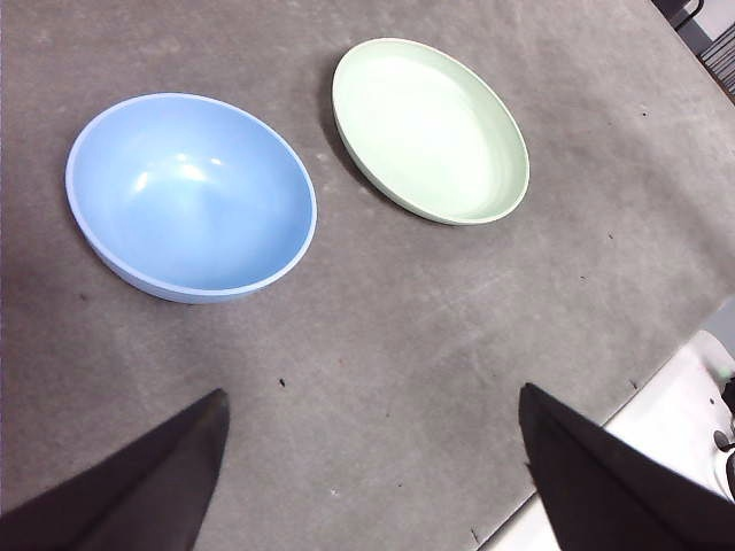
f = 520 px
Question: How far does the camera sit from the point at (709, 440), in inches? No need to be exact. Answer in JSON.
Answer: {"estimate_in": 19}

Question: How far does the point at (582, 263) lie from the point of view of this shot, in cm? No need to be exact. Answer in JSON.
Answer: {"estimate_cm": 51}

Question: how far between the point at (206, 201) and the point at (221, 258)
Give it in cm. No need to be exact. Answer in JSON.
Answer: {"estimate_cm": 4}

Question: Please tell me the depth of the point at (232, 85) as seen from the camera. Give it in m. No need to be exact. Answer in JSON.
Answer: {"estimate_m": 0.41}

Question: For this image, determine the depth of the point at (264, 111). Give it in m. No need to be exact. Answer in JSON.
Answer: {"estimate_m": 0.42}

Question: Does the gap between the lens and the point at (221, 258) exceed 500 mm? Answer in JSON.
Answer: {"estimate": false}

